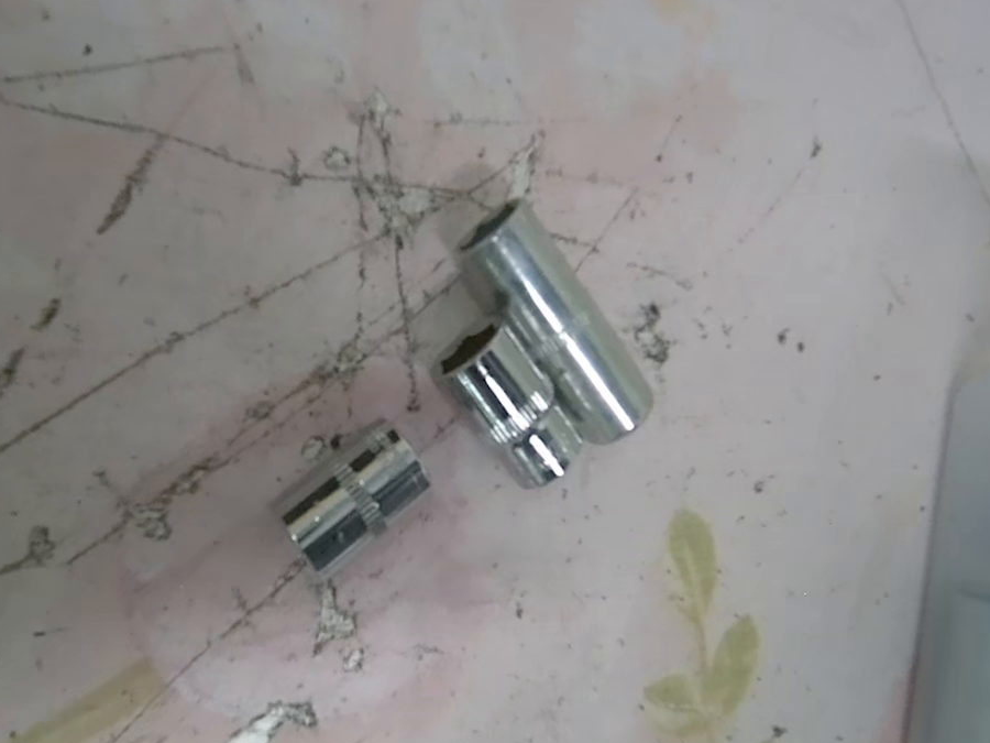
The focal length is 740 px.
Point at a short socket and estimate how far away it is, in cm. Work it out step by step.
Position in the image: (495, 378)
Opposite edges: (481, 431), (549, 380)
Size in pixels = sqrt((549 - 481)**2 + (431 - 380)**2) = 85 px
Real size ~ 1.5 cm
Distance = focal length * real size / size in pixels = 740 * 1.5 / 85 = 13.1 cm
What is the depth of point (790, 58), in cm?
17.4
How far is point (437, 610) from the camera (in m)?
0.153
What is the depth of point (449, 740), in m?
0.157
